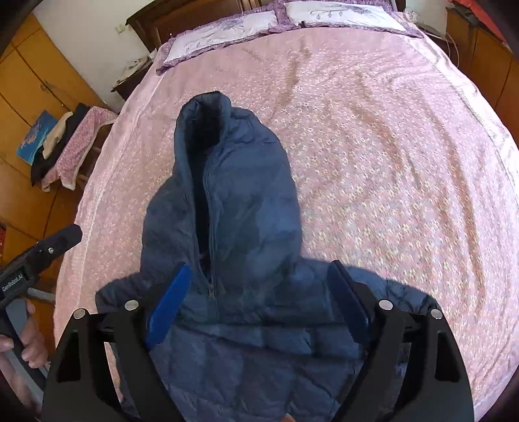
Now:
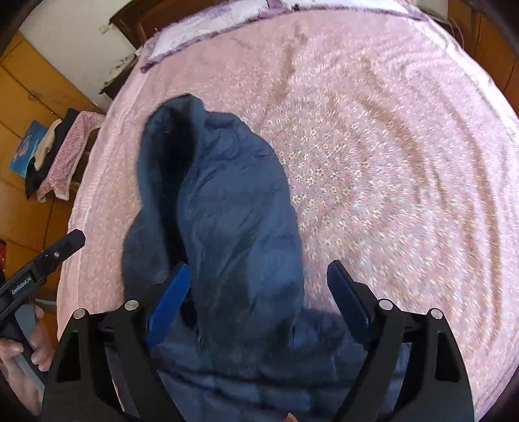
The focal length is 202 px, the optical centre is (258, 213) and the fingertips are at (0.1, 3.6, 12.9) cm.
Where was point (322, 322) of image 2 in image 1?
[317, 264]
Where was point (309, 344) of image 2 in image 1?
[308, 281]
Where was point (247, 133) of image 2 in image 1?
[260, 125]
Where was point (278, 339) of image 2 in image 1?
[281, 277]
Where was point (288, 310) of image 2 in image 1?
[289, 251]
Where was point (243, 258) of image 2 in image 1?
[253, 212]
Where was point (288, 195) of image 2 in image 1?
[289, 174]
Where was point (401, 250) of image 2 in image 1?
[380, 216]
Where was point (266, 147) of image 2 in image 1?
[274, 136]
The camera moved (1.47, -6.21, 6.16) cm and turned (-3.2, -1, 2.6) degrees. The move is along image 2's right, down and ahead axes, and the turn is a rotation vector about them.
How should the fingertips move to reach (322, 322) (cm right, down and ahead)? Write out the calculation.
Same point in image 1: (317, 264)
Lens distortion: too large to triangulate
Depth by eye ≈ 16.6 cm
Right of the camera ≈ 6.1 cm
Down from the camera ≈ 10.5 cm
From the fingertips = (right, down, depth) − fingertips = (6.1, 10.5, 16.6) − (0.1, 3.6, 12.9) = (6.0, 6.9, 3.7) cm
Between the fingers? no
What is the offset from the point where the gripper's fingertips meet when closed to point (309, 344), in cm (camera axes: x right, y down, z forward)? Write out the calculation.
Same point in image 1: (308, 281)
Lens distortion: too large to triangulate
Depth by eye ≈ 15.4 cm
Right of the camera ≈ 4.8 cm
Down from the camera ≈ 12.2 cm
From the fingertips = (right, down, depth) − fingertips = (4.8, 12.2, 15.4) − (0.1, 3.6, 12.9) = (4.7, 8.6, 2.5) cm
Between the fingers? no
